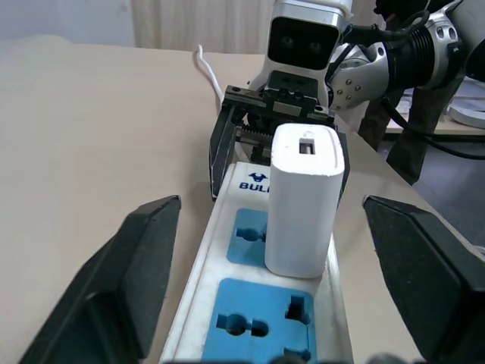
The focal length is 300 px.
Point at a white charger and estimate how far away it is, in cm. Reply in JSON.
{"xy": [307, 155], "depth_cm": 9.8}
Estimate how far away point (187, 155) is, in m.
0.251
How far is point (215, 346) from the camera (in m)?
0.087
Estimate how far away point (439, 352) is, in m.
0.066
